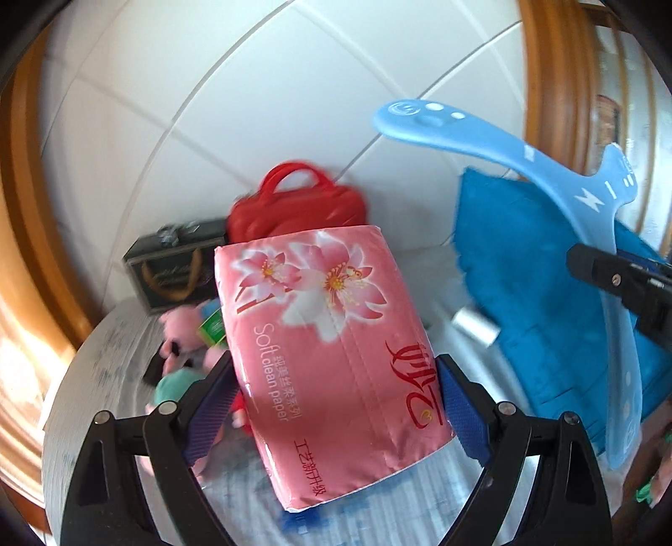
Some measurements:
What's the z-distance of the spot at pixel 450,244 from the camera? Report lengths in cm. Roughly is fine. Looks like 82 centimeters.
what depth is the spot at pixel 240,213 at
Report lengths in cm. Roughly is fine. About 47 centimeters.
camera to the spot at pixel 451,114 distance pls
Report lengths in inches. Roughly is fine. The depth is 4 inches.
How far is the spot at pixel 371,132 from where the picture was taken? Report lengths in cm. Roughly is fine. Close to 56 centimeters.
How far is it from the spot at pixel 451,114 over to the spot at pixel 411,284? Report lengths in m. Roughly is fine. I get 0.57 meters.
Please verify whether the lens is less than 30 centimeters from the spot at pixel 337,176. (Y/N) N
